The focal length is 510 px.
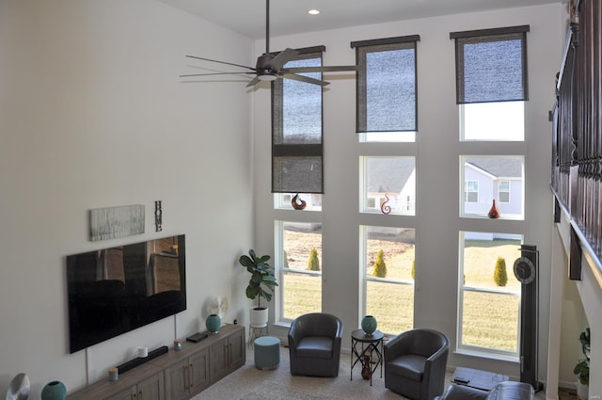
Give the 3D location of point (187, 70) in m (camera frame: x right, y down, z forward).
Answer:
(-1.58, -1.81, 7.11)

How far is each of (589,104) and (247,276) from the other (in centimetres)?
708

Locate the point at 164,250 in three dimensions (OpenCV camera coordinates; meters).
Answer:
(-1.81, 0.67, 6.78)

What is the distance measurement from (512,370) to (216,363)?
162 inches

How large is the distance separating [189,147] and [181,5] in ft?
6.21

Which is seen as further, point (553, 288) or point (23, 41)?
point (553, 288)

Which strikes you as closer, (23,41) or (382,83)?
(23,41)

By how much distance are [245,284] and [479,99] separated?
4.63 metres

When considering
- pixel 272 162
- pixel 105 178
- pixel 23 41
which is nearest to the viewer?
pixel 23 41

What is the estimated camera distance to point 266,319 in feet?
27.1

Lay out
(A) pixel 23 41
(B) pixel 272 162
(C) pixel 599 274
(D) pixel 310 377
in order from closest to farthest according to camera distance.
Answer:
1. (C) pixel 599 274
2. (A) pixel 23 41
3. (D) pixel 310 377
4. (B) pixel 272 162

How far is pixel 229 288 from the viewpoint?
814 cm

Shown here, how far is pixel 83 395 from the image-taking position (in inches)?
214

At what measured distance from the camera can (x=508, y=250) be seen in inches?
285

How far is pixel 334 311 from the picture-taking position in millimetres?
8242

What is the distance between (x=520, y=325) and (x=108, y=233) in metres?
5.53

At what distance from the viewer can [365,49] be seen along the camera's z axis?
7.77 meters

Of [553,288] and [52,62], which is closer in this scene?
[52,62]

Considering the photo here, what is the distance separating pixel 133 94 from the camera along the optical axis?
6.29 meters

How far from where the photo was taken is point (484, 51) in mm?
7059

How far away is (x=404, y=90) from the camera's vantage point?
7551 millimetres

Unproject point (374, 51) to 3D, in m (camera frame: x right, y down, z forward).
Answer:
(1.11, -2.24, 7.71)

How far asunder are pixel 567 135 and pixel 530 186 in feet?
11.8
